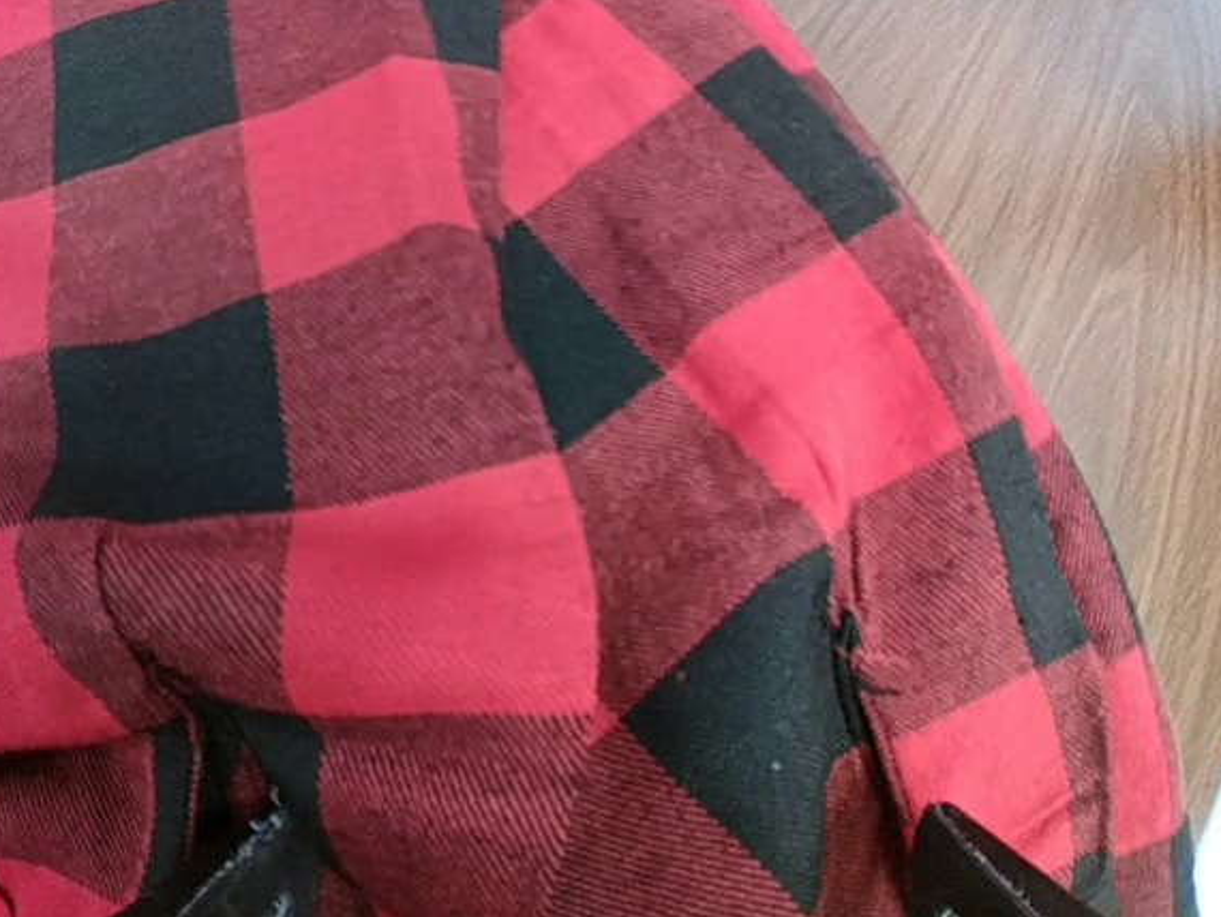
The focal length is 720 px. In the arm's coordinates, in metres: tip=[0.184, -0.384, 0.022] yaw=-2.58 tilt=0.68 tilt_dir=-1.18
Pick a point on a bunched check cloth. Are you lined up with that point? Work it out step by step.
Bunched check cloth: pixel (438, 376)
Where the gripper would land if lowered vertically: (612, 853)
Error right in the picture: about -0.026 m
Error up in the picture: about 0.065 m
Picture right, in the arm's axes = (cos(yaw), sin(yaw)) = (cos(-2.58), sin(-2.58)) = (-0.846, -0.533)
Picture up, in the arm's axes = (-sin(yaw), cos(yaw)) = (0.533, -0.846)
Move = error right * picture right + error up * picture up = -0.026 * (-0.846, -0.533) + 0.065 * (0.533, -0.846) = (0.057, -0.041) m
Goal = tip + move = (0.184, -0.384) + (0.057, -0.041) = (0.241, -0.425) m
Length of the move = sqrt(0.057^2 + (-0.041)^2) = 0.070 m
Lined up (within 0.02 m)? 0.070 >= 0.02, so no
